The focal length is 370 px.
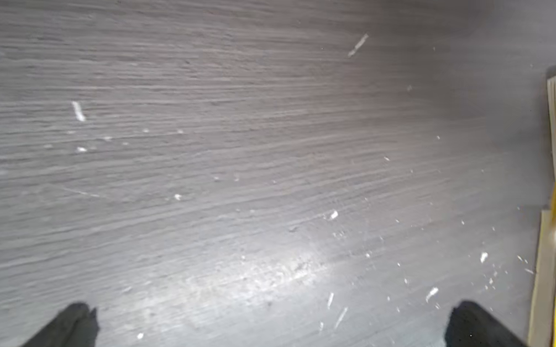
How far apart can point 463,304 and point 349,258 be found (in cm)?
19.2

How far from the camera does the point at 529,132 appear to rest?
393mm

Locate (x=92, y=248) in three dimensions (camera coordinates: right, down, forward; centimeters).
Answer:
(-9.6, 3.5, 19.6)

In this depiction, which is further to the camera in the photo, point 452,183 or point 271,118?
point 452,183

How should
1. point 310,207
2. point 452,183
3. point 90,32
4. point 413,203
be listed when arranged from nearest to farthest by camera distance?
point 90,32
point 310,207
point 413,203
point 452,183

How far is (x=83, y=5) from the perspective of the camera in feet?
0.565

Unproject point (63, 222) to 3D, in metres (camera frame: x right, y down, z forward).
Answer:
(-0.106, 0.021, 0.187)

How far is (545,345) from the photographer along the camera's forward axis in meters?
0.439

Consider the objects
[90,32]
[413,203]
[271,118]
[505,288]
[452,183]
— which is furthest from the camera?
[505,288]

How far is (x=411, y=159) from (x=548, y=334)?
0.938 feet

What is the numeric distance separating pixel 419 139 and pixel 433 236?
0.270 feet

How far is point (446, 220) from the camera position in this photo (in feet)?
1.118

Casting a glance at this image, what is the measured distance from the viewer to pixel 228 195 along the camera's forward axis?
23.0 cm

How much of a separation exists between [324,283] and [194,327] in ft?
0.313

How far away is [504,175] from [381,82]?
0.189m

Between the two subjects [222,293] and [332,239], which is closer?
[222,293]

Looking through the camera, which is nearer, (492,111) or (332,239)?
(332,239)

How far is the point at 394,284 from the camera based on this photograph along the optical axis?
1.041 feet

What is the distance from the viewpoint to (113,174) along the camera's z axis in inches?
7.65

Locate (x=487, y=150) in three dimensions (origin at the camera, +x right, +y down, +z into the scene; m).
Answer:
(0.200, -0.023, 0.359)

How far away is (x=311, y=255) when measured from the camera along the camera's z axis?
0.270m

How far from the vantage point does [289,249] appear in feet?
0.852

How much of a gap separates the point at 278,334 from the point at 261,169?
0.350ft
